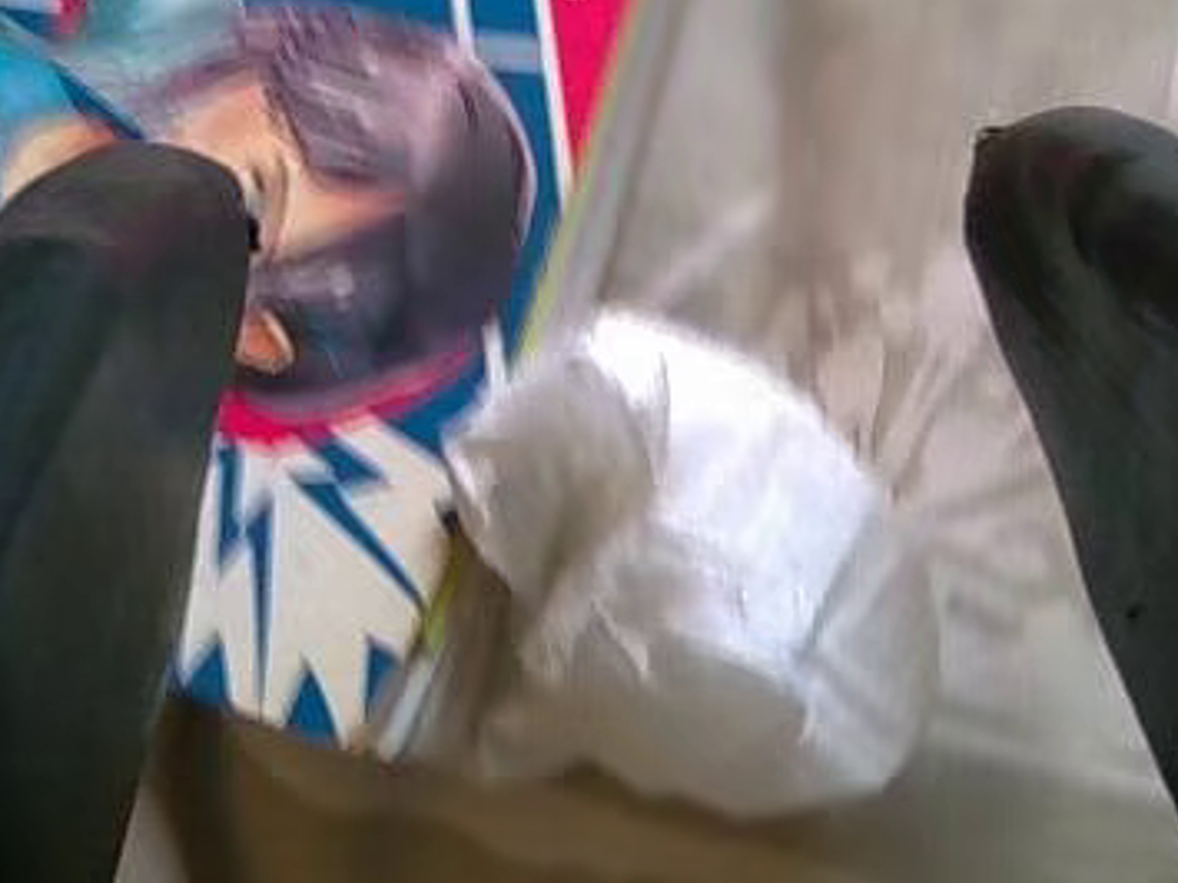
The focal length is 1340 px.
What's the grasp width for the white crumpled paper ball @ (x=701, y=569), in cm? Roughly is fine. Something like 5 centimetres.
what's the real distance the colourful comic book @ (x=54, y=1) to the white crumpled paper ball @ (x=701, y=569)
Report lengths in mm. Best guess: 116 millimetres.
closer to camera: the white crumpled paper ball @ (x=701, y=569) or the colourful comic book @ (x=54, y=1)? the white crumpled paper ball
